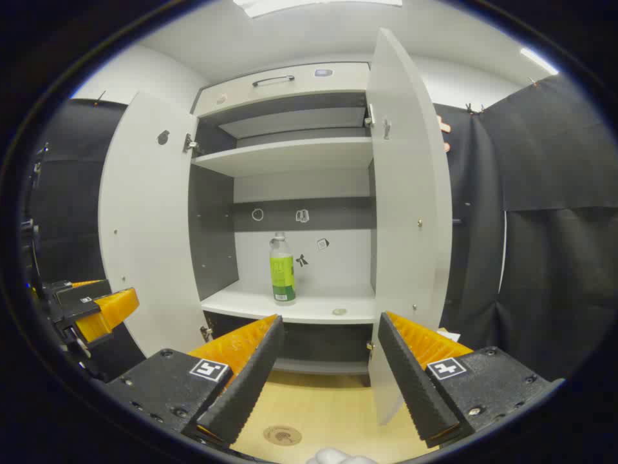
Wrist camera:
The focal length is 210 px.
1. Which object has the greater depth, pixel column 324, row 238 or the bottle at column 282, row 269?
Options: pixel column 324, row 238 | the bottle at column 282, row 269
pixel column 324, row 238
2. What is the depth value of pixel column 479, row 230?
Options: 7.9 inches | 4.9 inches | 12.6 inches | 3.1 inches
12.6 inches
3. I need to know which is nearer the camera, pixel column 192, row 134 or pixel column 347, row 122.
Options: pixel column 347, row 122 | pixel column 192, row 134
pixel column 192, row 134
